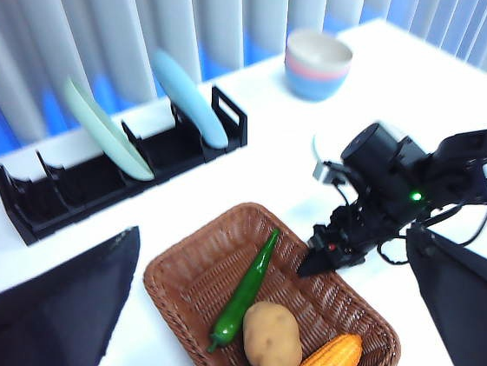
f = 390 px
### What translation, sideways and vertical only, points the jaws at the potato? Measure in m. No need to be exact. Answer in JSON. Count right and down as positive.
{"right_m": 0.00, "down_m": 0.27}

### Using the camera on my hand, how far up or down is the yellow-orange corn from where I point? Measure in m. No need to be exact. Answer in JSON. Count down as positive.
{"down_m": 0.31}

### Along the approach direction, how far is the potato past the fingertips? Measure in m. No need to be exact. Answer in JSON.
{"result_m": 0.24}

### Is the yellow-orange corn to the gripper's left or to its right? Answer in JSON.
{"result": "right"}

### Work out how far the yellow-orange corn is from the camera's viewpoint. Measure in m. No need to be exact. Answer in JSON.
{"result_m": 0.47}

